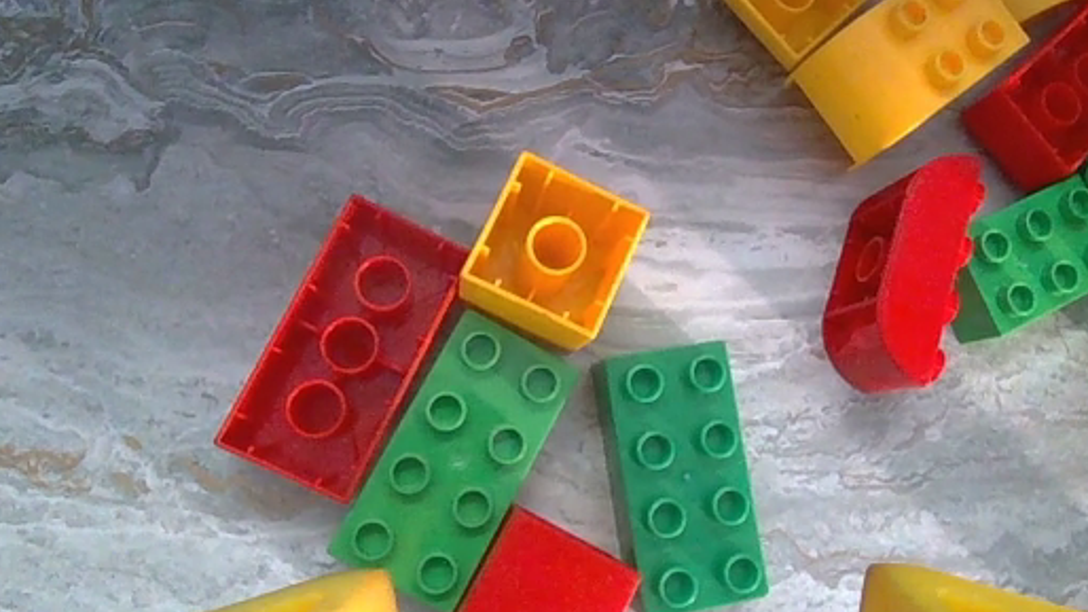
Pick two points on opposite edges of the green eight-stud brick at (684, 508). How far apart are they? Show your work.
Actual span ~ 6.3 cm
Edges: (657, 349), (702, 610)
Span in pixels = sqrt((702 - 657)**2 + (610 - 349)**2) = 265 px
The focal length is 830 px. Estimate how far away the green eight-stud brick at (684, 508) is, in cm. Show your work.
Distance from the camera = focal length * actual span / span in pixels = 830 * 6.3 / 265 = 19.7 cm
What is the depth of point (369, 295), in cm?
19.4
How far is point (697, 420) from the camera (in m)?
0.20
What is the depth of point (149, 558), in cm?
19.3
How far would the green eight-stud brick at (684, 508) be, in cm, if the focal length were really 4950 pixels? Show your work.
Distance from the camera = focal length * actual span / span in pixels = 4950 * 6.3 / 265 = 117.7 cm
